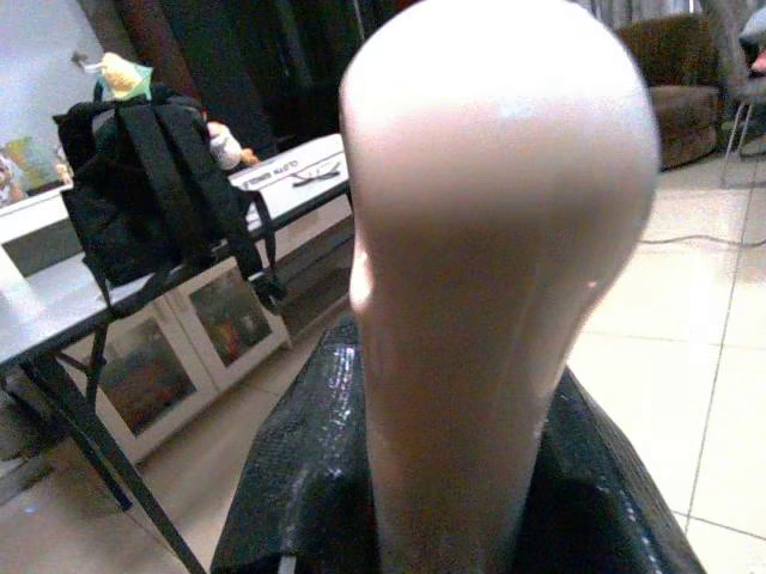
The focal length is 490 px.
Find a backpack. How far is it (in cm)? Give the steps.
Pixel: (152, 206)
Edge pixels: (69, 213), (259, 193)
Size in pixels = √((259 − 69)² + (213 − 193)²) = 191 px
Actual size ≈ 32.0 cm
Depth = focal length × actual size / size in pixels = 490 × 32.0 / 191 = 82.1 cm
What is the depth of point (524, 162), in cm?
5.1
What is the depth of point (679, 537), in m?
0.06
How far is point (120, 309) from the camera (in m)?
0.76
